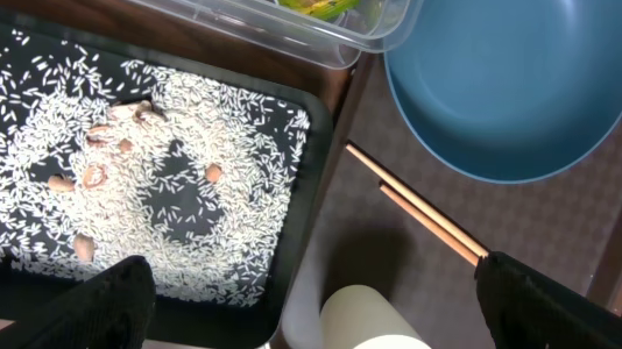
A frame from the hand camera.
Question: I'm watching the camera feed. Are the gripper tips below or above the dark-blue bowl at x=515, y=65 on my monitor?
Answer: Below.

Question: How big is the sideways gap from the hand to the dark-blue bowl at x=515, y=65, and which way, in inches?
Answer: Right by 6.6 in.

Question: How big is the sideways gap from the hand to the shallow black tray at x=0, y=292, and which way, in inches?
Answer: Left by 8.4 in.

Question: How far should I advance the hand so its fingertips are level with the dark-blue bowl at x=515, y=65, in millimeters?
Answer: 236 mm.

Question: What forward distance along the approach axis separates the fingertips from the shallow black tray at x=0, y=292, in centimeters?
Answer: 11.3 cm.

